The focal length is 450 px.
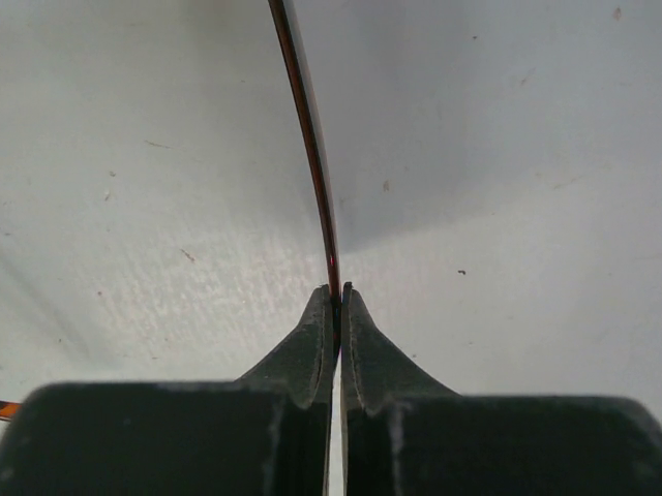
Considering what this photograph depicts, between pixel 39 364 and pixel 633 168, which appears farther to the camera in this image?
pixel 39 364

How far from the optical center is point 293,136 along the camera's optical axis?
0.480ft

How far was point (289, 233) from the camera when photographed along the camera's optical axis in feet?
0.530

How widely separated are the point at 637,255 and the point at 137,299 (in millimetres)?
194

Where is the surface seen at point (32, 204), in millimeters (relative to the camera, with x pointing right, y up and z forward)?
(-103, 15, 155)

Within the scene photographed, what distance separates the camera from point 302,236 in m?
0.162

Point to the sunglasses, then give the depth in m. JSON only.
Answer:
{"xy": [311, 155], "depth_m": 0.149}

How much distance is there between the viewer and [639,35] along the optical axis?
5.23 inches

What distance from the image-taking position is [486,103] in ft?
0.465

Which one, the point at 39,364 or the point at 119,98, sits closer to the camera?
the point at 119,98

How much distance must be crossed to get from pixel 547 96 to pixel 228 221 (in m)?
0.115

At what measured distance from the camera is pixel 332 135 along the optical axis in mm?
146

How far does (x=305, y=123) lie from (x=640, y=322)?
0.526 feet

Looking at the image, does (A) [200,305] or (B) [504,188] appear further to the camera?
(A) [200,305]

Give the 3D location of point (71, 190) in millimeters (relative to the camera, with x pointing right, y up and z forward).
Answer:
(-88, 20, 153)

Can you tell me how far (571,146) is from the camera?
5.84 inches

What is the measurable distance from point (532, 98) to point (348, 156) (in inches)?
2.45

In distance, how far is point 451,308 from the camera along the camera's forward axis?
177 mm
